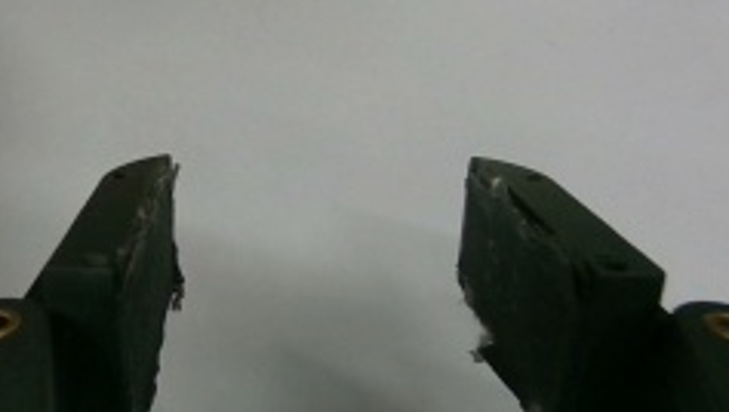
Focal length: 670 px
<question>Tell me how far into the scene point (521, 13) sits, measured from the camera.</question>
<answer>18.7 centimeters</answer>
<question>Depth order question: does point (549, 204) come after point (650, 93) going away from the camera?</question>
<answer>No</answer>
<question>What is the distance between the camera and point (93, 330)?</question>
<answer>6.8 centimeters</answer>
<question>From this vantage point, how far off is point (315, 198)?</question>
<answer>14.9 centimeters</answer>
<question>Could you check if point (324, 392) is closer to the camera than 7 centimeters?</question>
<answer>No</answer>
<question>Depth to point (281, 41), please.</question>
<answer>17.4 centimeters</answer>
